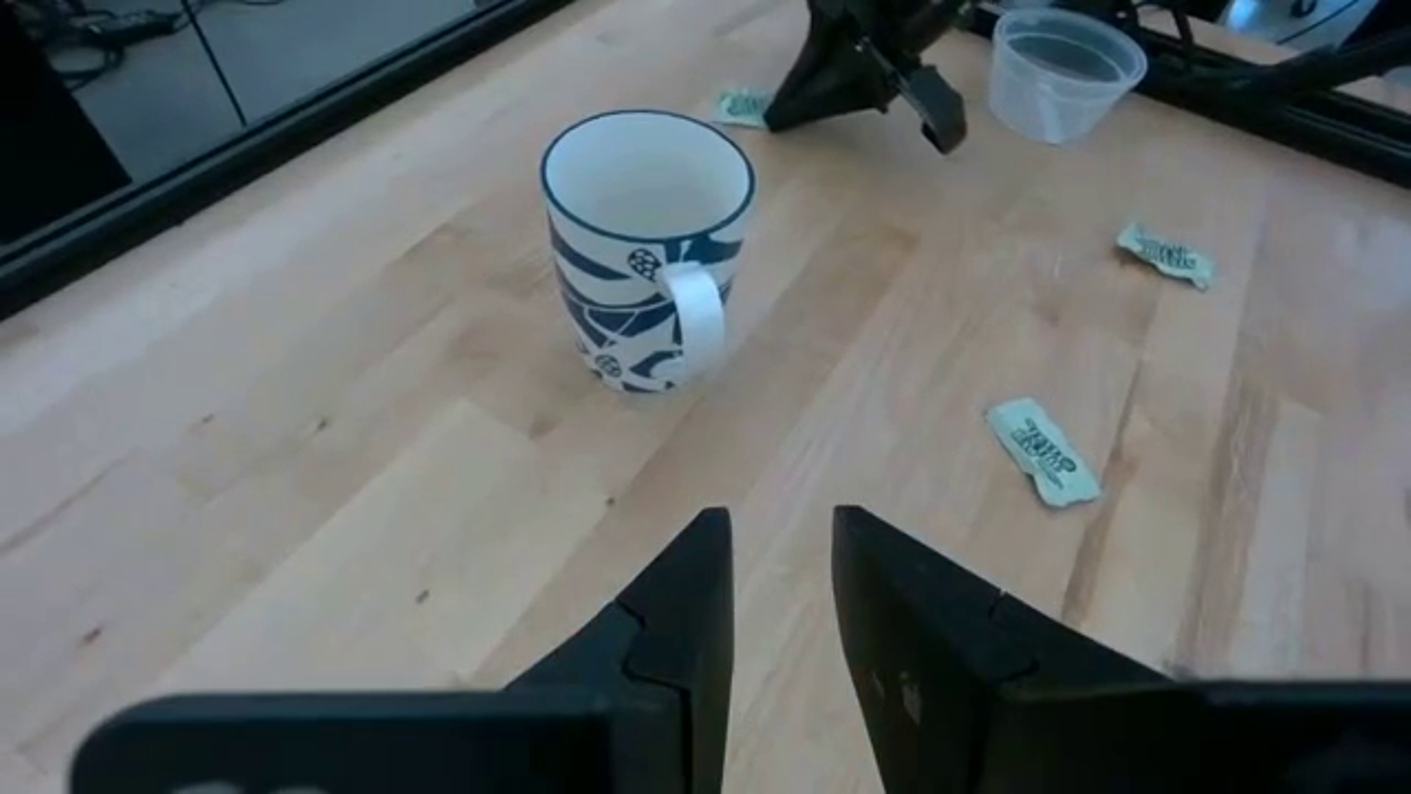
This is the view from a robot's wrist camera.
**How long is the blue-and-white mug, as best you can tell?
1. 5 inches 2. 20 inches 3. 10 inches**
1.

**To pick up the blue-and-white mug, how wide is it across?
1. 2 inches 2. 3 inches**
2.

